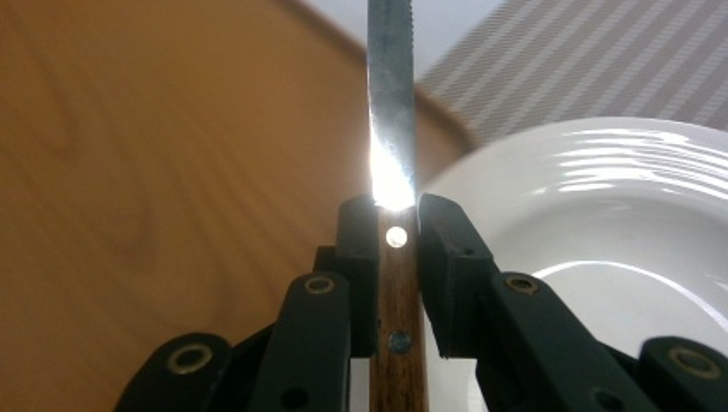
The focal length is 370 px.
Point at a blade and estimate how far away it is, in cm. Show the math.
Location: (397, 138)
Opposite edges: (370, 105), (413, 103)
Span in pixels = sqrt((413 - 370)^2 + (105 - 103)^2) = 43 px
Actual span: about 1.1 cm
Depth = focal length * actual span / span in pixels = 370 * 1.1 / 43 = 9.5 cm
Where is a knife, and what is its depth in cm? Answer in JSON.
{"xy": [397, 385], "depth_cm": 8.2}
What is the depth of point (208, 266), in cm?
17.0
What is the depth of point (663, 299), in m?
0.148
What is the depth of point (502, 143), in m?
0.146
